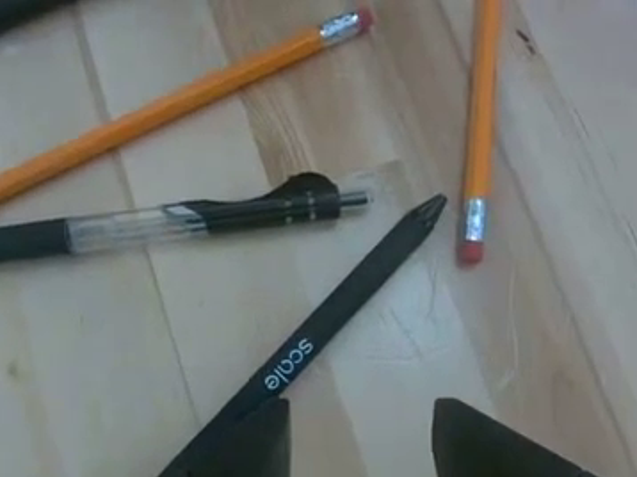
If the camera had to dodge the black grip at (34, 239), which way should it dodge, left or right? Right
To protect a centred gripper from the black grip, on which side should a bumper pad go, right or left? Left
